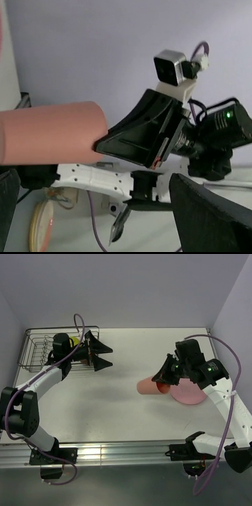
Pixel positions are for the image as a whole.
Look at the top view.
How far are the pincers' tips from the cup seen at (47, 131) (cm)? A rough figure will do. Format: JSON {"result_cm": 17}
